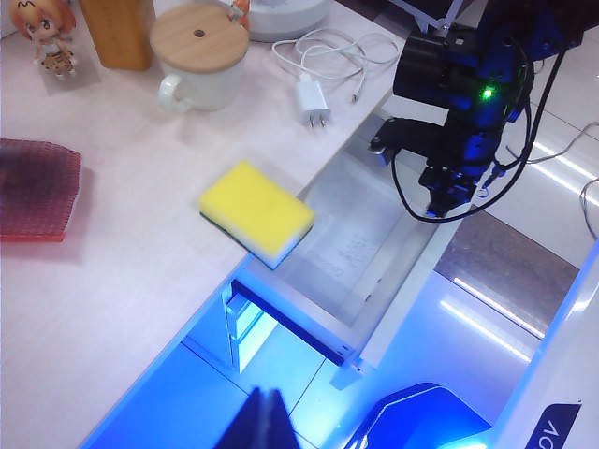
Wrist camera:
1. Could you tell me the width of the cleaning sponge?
7.2 centimeters
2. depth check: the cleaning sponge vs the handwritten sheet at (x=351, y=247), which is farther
the handwritten sheet
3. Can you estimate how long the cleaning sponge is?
10.7 centimeters
